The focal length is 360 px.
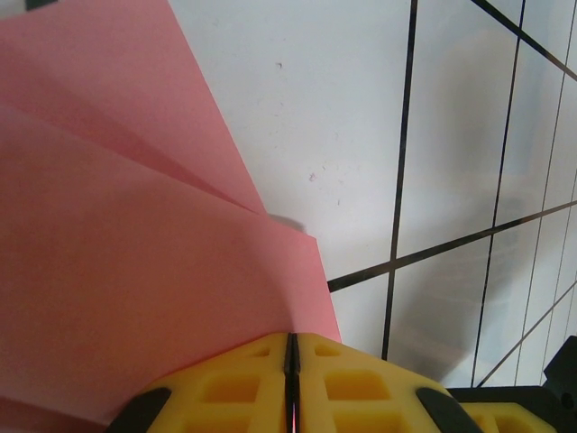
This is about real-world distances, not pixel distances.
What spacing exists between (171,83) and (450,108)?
11.4 centimetres

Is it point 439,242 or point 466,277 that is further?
point 466,277

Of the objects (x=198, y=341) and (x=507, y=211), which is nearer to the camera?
(x=198, y=341)

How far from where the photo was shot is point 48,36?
5.1 cm

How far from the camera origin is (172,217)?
0.216 feet

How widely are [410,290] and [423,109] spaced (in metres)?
0.068

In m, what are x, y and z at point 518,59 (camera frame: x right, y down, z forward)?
(0.118, -0.081, 0.180)

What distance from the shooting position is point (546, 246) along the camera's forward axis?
11.31 inches

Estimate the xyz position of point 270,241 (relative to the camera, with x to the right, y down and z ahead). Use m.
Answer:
(-0.004, 0.005, 0.083)

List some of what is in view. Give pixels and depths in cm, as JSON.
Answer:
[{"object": "pink paper", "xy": [136, 271], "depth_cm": 6.3}]

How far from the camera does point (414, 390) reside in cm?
6.3

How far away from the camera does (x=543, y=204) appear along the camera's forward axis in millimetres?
257

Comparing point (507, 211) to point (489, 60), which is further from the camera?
point (507, 211)

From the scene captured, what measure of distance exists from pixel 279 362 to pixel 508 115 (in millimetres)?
179

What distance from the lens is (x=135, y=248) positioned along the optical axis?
0.062 m

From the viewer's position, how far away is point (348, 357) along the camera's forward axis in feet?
0.247

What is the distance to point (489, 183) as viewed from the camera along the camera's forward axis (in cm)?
17.9
